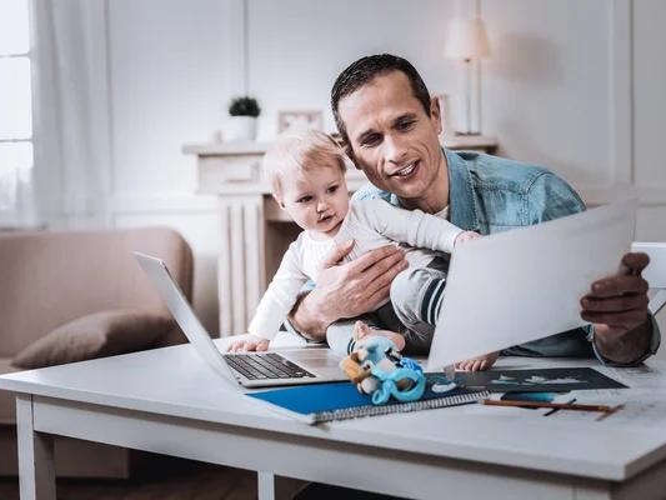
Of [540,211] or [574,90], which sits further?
[574,90]

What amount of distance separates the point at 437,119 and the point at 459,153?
0.19 meters

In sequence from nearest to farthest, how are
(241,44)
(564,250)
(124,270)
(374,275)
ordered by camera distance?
(564,250) < (374,275) < (124,270) < (241,44)

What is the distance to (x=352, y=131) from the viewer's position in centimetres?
141

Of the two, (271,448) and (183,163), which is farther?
(183,163)

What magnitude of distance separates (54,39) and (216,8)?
2.79 feet

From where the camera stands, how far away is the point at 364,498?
109cm

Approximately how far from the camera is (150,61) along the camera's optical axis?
3.84 metres

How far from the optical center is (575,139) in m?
3.34

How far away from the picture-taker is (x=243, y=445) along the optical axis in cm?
95

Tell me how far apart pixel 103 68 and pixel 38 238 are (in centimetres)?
111

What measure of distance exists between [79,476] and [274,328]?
1269 millimetres

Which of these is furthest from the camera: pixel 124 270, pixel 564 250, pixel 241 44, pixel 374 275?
pixel 241 44

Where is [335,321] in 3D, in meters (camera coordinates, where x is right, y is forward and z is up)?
(0.00, 1.44, -0.13)

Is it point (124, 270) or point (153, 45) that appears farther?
point (153, 45)

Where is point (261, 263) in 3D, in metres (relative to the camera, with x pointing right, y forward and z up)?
(-0.30, 3.25, -0.06)

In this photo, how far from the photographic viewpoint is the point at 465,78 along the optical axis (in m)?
3.41

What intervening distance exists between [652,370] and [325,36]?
2.78 metres

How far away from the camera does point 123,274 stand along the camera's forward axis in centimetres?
304

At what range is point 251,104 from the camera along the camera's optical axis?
3.44 metres

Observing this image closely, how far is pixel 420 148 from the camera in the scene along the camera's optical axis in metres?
1.41

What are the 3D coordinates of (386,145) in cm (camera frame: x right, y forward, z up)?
(10, 139, 19)

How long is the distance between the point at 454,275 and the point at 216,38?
3225 millimetres
